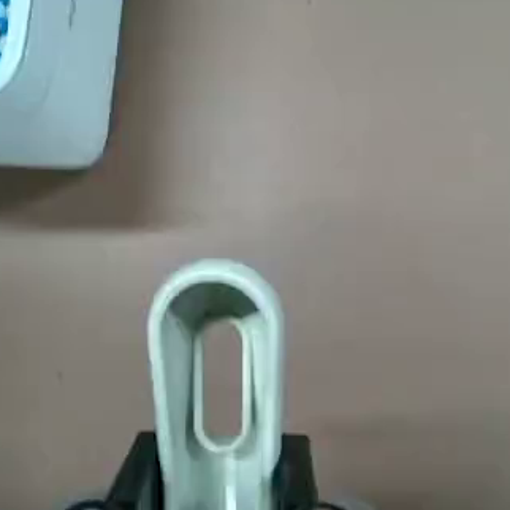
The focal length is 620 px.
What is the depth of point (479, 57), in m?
0.334
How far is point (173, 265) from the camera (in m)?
0.337
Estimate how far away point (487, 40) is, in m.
0.335
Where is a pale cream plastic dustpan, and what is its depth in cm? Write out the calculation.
Position in the image: (217, 483)
Edge pixels: (159, 449), (279, 449)
Size in pixels = 279 - 159 = 120 px
Physical size ≈ 2.7 cm
Distance = focal length · physical size / size in pixels = 620 · 2.7 / 120 = 13.9 cm
